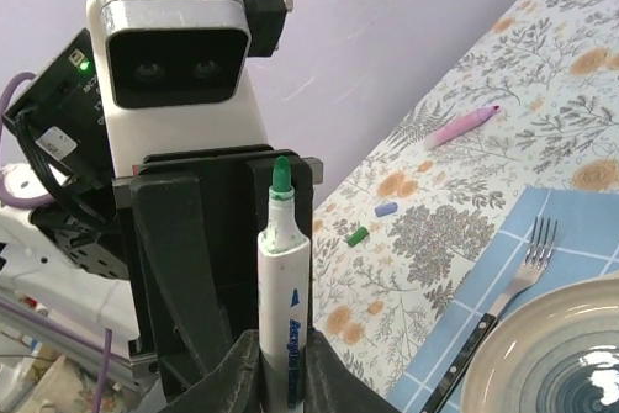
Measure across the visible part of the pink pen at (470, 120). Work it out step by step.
Physical span ≈ 10.0 cm
Opposite edges: (425, 143), (498, 106)
Span in the image = √((498 − 425)² + (143 − 106)²) = 82 px
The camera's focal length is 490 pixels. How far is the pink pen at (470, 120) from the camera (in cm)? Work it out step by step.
Distance from the camera = focal length × physical span / span in the image = 490 × 10.0 / 82 = 59.8 cm
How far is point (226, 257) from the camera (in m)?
0.185
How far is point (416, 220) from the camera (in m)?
0.591
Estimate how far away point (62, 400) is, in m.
0.834
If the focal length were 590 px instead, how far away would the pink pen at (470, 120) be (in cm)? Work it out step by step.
Distance from the camera = focal length × physical span / span in the image = 590 × 10.0 / 82 = 72.0 cm
